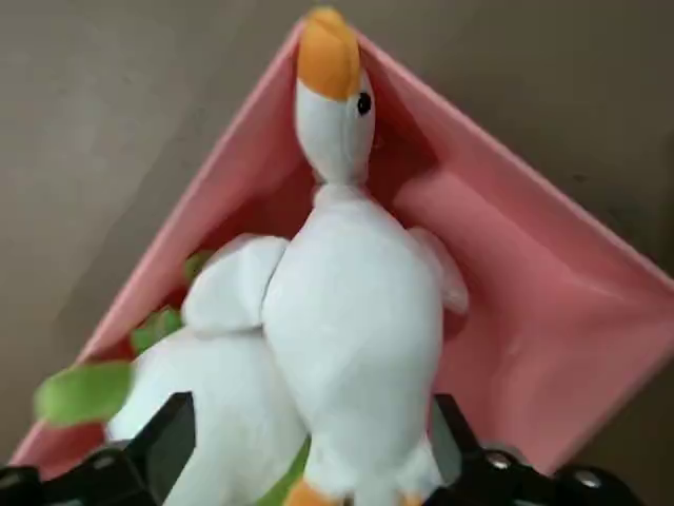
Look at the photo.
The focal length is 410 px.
Prompt: How far away does the point at (x=248, y=197) sit from the point where this was shot? No need to be exact.
Response: Approximately 0.27 meters.

Prompt: Does the camera see the point at (x=333, y=331) from a shorter distance than the point at (x=576, y=333)? Answer yes or no.
Response: Yes

Prompt: Check whether the distance from the camera to the point at (x=403, y=214) is below 0.23 meters. Answer yes or no.
Response: No

Prompt: Camera distance of the point at (x=378, y=414)? No need to be exact.
Response: 0.20 meters, roughly.

Prompt: Depth of the point at (x=106, y=42) from the viewer? No need to be exact.
Response: Close to 0.30 meters.

Prompt: How distant is the point at (x=378, y=414) from the point at (x=293, y=232)? No need to be exact.
Response: approx 0.15 meters

Prompt: For this image, is the point at (x=293, y=232) less than 0.2 meters away from the camera? Answer yes or no.
Response: No

